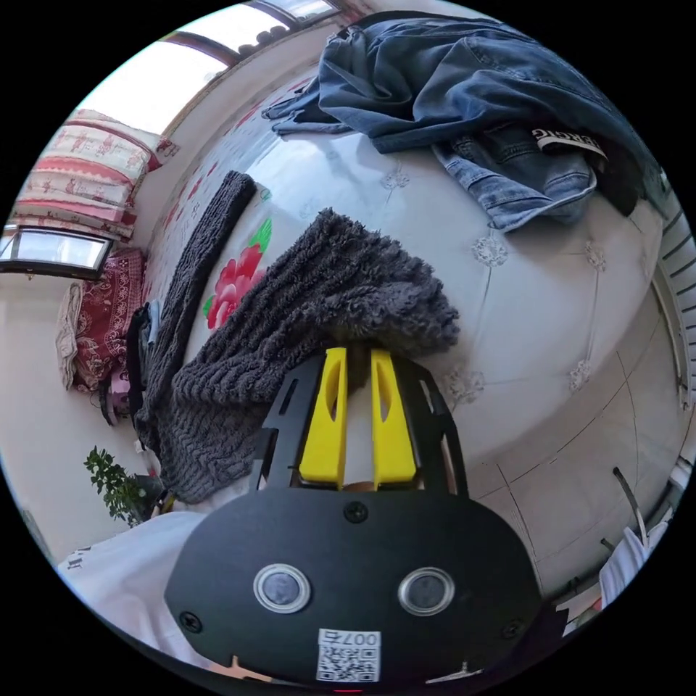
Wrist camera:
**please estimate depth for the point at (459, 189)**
5.8 inches

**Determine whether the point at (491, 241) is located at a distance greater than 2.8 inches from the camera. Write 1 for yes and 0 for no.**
1

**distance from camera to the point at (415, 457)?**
2.5 inches

